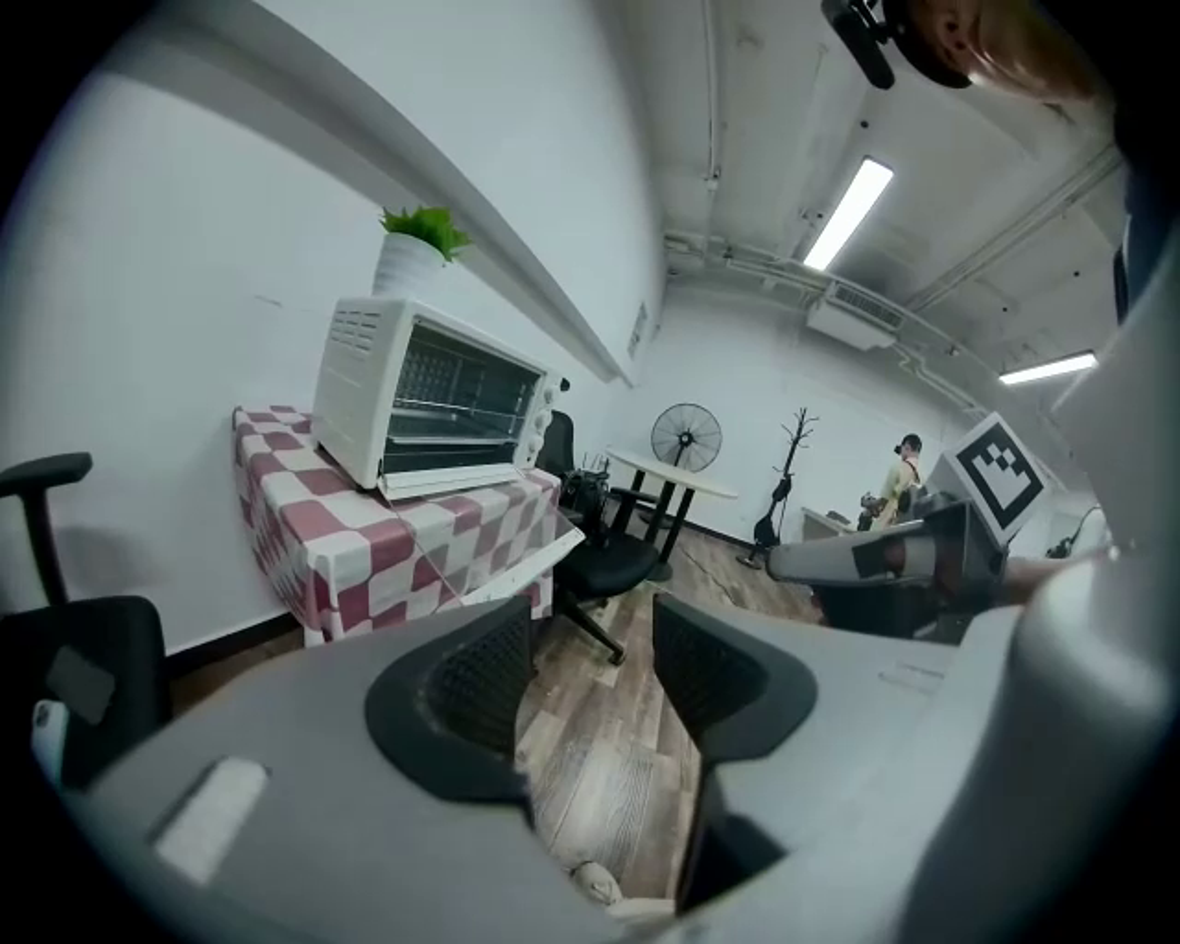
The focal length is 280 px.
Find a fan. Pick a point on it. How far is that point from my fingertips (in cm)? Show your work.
Where the fingertips would meet: pixel (609, 596), depth: about 11.0 cm
Fan: pixel (686, 434), depth: about 297.8 cm
Forward = object depth - fingertip depth = 297.8 - 11.0 = 286.8 cm
Right of the fingertips: about 106.3 cm
Down from the fingertips: about -43.3 cm
Total distance = sqrt(forward^2 + right^2 + down^2) = sqrt(286.8^2 + 106.3^2 + (-43.3)^2) = 308.9 cm
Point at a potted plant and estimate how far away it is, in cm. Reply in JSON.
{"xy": [424, 240], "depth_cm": 31.1}
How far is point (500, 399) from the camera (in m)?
0.616
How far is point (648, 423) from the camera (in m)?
3.268
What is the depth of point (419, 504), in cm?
36.3
